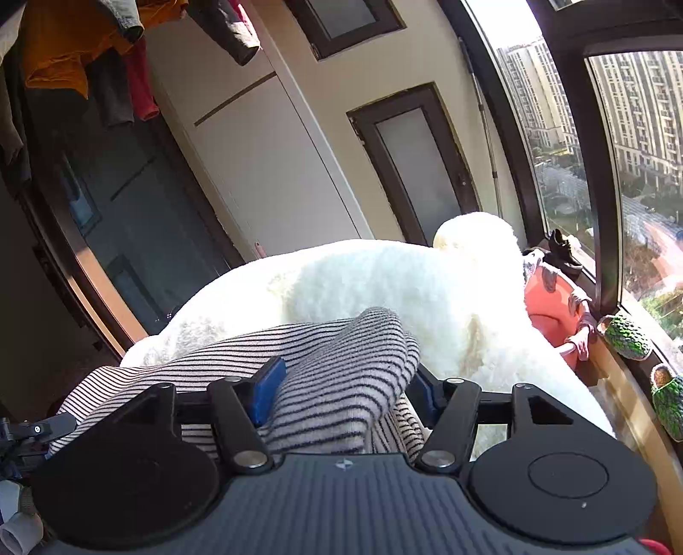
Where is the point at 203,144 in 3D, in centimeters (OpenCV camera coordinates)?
(-71.5, -73.0, 138.9)

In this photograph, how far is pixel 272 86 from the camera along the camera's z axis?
1234 millimetres

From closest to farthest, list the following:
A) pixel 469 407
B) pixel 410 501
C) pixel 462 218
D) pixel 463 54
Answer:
pixel 410 501
pixel 469 407
pixel 462 218
pixel 463 54

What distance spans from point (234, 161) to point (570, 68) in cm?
145.9

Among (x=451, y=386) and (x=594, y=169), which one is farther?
(x=594, y=169)

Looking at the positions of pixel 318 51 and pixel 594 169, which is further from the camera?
pixel 318 51

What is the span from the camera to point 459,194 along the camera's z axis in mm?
1457

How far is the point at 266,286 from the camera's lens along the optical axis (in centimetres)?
26.4

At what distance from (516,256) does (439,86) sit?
4.318ft

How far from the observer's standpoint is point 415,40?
3.560 feet

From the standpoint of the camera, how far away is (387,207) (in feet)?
5.041

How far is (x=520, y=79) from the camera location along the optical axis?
939 millimetres

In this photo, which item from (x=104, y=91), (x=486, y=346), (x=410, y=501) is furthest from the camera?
(x=104, y=91)

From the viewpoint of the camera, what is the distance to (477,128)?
125.5 cm

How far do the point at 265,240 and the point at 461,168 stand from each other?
1.058m

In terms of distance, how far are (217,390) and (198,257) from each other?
168.6cm

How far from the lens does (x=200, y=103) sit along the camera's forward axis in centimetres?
127.6

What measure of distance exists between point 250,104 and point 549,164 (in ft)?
4.533

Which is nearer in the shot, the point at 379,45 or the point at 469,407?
the point at 469,407

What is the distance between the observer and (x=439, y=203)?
4.982 feet

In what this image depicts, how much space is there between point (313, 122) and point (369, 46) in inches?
17.88

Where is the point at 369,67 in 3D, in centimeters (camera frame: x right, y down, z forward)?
(11.1, -100.0, 118.6)

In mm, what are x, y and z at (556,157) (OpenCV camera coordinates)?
(864, -535, 1010)
